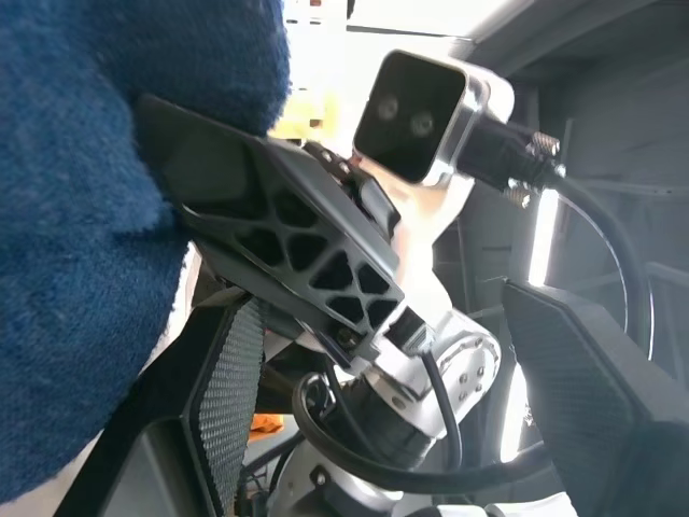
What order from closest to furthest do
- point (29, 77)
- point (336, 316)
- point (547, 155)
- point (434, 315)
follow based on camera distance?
1. point (29, 77)
2. point (336, 316)
3. point (547, 155)
4. point (434, 315)

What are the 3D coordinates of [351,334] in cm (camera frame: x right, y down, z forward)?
(0.2, 1.7, 9.5)

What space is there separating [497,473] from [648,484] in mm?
82

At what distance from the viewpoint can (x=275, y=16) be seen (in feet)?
0.22

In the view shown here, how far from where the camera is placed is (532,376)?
88 millimetres

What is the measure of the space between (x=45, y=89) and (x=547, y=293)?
90 millimetres

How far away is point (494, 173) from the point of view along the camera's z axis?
141 millimetres

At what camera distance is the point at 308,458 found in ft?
0.75

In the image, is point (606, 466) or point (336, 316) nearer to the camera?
point (606, 466)

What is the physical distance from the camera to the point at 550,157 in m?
0.13

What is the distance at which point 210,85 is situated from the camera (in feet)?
0.22

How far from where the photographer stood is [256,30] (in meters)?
0.07

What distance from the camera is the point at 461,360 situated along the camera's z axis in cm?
21.4

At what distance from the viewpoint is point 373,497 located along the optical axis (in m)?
0.23

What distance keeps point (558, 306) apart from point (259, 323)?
60mm

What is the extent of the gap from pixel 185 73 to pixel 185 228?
0.083 feet

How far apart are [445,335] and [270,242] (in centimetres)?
14.9

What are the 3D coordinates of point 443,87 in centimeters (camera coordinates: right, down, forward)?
(3.2, -5.6, 13.7)

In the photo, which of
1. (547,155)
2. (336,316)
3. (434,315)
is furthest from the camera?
(434,315)

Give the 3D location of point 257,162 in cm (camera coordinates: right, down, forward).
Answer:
(-1.4, -1.6, 7.1)

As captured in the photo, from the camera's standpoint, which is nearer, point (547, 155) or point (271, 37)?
point (271, 37)

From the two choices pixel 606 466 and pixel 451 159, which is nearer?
pixel 606 466

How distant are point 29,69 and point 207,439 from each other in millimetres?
54
